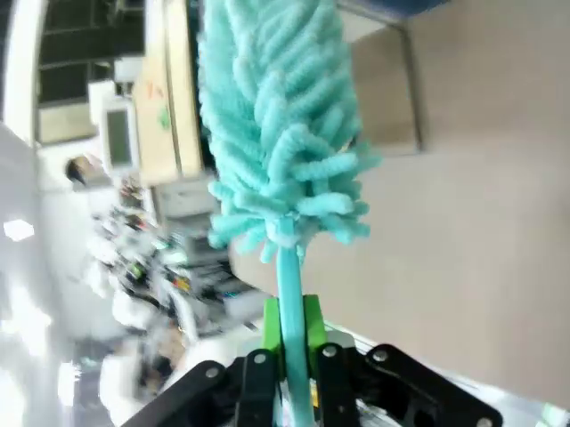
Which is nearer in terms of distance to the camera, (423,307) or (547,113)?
(547,113)

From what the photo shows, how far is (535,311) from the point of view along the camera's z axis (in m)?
0.314

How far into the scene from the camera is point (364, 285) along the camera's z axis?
2.177ft

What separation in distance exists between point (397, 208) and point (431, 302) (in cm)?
16.9

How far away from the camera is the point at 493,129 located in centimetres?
34.9

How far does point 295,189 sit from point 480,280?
407 millimetres

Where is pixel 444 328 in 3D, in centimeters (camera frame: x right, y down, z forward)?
(26.8, 17.0, 46.2)

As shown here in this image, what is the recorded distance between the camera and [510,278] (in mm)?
350

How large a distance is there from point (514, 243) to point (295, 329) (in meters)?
0.373

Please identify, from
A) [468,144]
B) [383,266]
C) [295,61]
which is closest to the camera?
[295,61]

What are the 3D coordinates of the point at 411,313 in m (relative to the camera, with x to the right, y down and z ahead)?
(0.236, 0.161, 0.533)

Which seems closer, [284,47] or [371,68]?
[284,47]

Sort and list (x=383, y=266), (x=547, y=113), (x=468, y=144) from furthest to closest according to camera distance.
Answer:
(x=383, y=266), (x=468, y=144), (x=547, y=113)

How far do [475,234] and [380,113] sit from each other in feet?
0.859

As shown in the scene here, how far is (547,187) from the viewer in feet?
0.962

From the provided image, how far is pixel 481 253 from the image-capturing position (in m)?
0.392

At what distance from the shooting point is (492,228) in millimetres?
373

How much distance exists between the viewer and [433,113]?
42.9 centimetres

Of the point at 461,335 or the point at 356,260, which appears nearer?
the point at 461,335

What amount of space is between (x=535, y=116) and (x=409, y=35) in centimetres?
23.8

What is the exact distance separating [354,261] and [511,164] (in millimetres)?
406

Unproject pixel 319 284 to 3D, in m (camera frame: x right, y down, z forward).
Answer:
(0.105, 0.161, 0.847)

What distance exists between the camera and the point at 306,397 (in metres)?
0.111
